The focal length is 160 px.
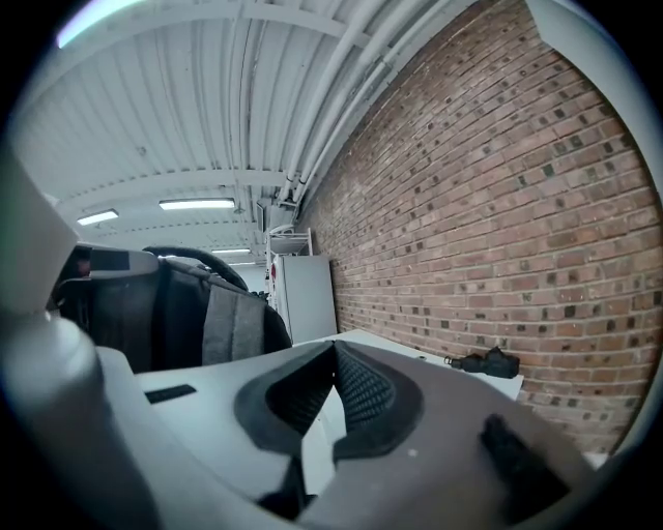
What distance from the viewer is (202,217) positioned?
9.490 ft

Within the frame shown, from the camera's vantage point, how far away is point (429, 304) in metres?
0.73

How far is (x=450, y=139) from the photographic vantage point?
514 millimetres

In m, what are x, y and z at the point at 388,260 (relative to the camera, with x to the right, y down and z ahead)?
(0.347, -0.033, 0.986)

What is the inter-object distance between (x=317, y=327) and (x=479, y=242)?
1467 mm

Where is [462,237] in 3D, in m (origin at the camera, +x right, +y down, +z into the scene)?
(0.546, -0.120, 0.560)

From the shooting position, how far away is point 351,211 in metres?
1.33

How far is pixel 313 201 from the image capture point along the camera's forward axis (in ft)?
7.42

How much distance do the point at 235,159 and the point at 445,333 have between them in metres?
2.73

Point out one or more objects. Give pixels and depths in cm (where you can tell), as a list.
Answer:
- table (377, 341): 102.2 cm
- backpack (175, 311)

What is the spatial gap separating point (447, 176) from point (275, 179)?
222.3 cm

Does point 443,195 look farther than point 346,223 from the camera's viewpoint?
No

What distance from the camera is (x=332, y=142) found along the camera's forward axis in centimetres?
124.4

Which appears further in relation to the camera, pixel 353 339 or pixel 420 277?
pixel 353 339

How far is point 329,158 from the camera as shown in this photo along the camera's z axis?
1.59 meters

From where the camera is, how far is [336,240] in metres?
1.65

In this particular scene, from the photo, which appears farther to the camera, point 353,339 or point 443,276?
point 353,339

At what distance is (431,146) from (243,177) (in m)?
2.30
